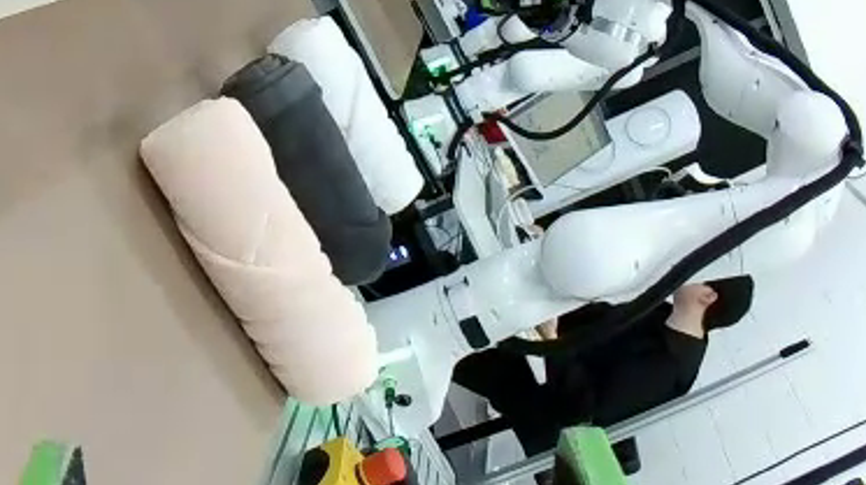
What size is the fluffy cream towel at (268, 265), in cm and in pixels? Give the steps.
True size: about 21.6 cm
Opposite edges: (180, 114), (347, 398)
Size in the image = sqrt((347 - 180)^2 + (398 - 114)^2) = 329 px
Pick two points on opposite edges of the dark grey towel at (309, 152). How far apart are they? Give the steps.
True size: about 20.4 cm
Opposite edges: (254, 63), (382, 270)
Size in the image = sqrt((382 - 254)^2 + (270 - 63)^2) = 243 px
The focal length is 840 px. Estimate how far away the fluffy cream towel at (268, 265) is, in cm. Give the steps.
Distance from the camera = focal length * true size / size in the image = 840 * 21.6 / 329 = 55.1 cm
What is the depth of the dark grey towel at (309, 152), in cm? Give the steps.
Distance from the camera = focal length * true size / size in the image = 840 * 20.4 / 243 = 70.5 cm
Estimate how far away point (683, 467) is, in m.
3.045
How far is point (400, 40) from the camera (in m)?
2.418
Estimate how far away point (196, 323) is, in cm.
51.2
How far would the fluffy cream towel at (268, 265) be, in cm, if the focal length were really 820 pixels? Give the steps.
Distance from the camera = focal length * true size / size in the image = 820 * 21.6 / 329 = 53.8 cm
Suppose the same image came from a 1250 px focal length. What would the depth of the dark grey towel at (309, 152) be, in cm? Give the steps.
Distance from the camera = focal length * true size / size in the image = 1250 * 20.4 / 243 = 104.9 cm
